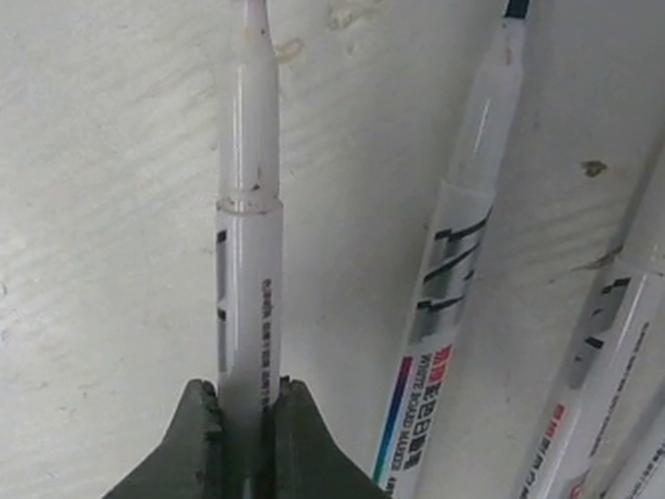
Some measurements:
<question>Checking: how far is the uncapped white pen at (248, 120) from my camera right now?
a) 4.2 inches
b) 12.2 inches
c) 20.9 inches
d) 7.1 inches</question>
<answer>a</answer>
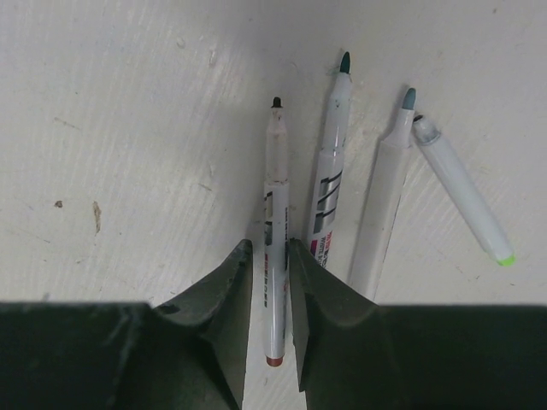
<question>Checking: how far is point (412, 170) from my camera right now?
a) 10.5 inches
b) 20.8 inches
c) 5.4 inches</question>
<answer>c</answer>
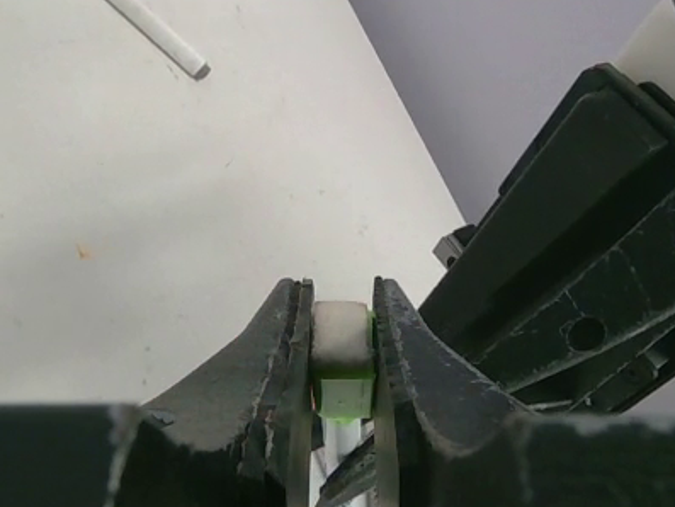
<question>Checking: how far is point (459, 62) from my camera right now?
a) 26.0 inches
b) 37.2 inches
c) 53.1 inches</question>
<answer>a</answer>
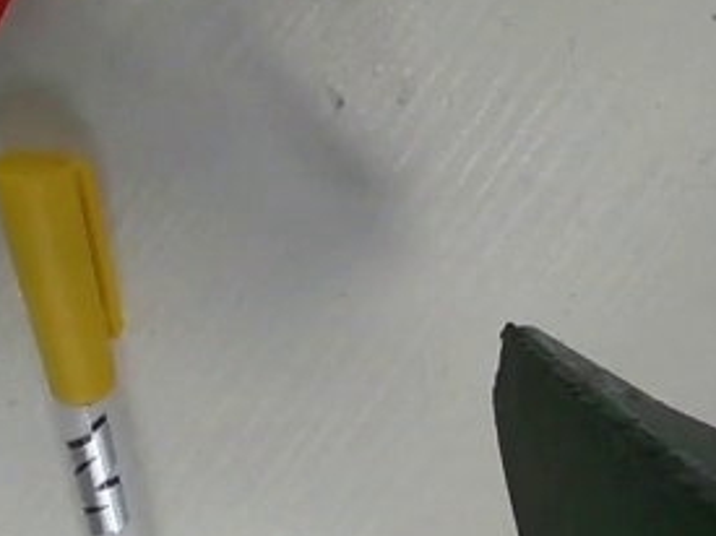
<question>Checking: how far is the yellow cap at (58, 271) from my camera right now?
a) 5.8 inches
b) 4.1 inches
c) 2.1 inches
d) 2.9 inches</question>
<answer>a</answer>
